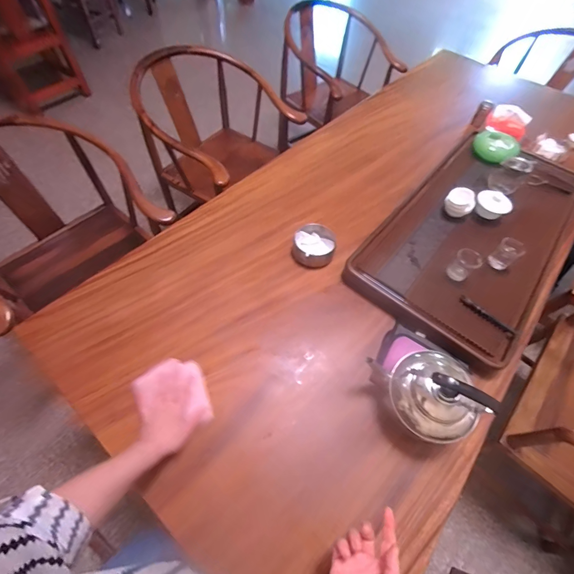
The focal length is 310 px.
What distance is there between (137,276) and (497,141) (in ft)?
3.996

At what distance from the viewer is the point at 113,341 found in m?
0.687

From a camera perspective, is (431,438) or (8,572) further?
(431,438)

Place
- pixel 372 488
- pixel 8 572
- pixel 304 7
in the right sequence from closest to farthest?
pixel 8 572, pixel 372 488, pixel 304 7

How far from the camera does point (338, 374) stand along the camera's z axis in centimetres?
68.6

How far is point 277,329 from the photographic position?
73.1 cm

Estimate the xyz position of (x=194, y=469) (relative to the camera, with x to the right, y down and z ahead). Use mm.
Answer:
(-171, 336, 571)

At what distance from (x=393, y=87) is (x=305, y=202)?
0.839 m

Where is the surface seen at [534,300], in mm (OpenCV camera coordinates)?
(623, 35, 779)

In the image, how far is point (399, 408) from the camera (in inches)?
23.22

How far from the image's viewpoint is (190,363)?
0.668 meters

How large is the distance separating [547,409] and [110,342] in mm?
1270

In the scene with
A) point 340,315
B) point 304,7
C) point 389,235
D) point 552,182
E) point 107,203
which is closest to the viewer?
point 340,315

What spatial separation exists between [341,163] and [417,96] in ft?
1.847

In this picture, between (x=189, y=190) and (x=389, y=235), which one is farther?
(x=189, y=190)

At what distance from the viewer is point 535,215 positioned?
91.9 centimetres

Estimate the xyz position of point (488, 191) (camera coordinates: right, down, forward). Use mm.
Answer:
(562, -267, 862)

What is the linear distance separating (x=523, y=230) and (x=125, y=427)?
1.129 meters

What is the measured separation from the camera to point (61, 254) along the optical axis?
1178 mm

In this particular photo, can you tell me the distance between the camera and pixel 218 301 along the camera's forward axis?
0.765 metres

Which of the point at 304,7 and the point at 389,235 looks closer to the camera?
the point at 389,235

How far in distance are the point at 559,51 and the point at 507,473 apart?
2.140 m

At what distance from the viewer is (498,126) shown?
3.742ft
